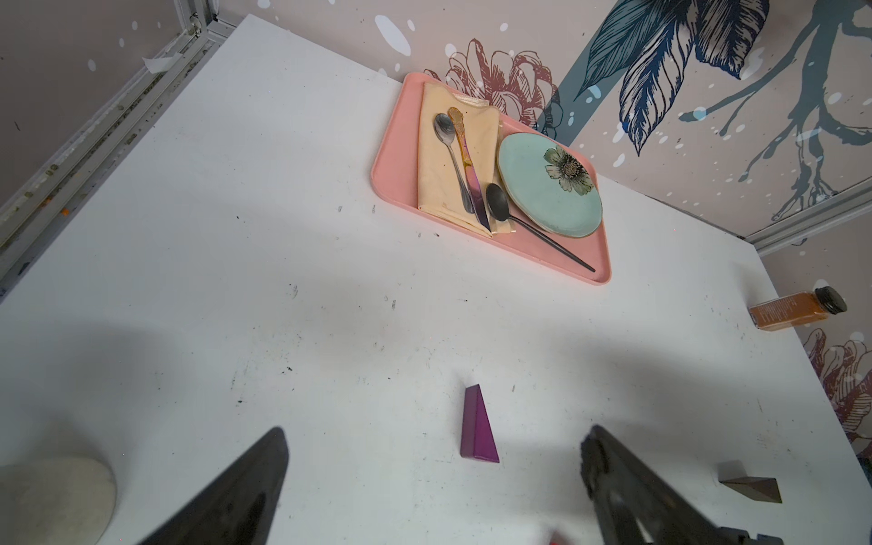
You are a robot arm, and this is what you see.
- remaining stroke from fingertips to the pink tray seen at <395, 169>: 0.359 m
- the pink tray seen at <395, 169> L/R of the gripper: left
